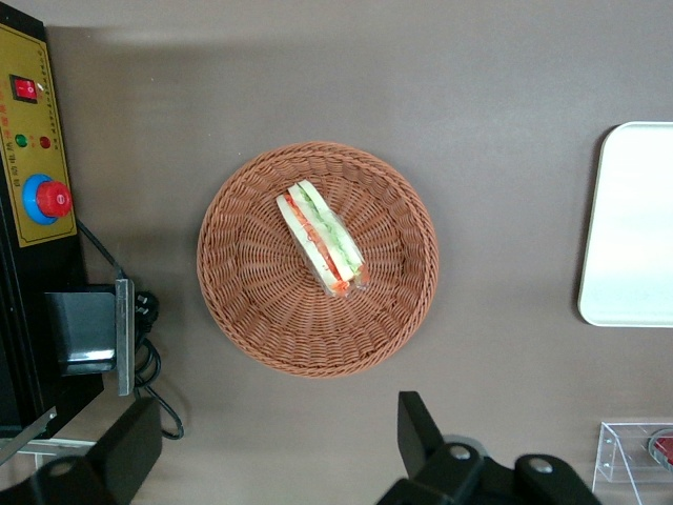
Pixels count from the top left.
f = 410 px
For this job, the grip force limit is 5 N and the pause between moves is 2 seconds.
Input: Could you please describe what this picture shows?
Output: A wrapped sandwich sits in a round brown wicker basket on a grey surface, with a yellow control panel on the left, a white tray on the right and black gripper parts along the bottom edge.
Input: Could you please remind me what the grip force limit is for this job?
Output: The grip force limit is 5 N.
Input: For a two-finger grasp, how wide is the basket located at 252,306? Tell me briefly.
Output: Something like 11.6 inches.
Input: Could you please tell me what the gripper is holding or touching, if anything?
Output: Nothing at all
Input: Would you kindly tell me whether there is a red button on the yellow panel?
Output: Yes, there is a red button on the yellow panel.
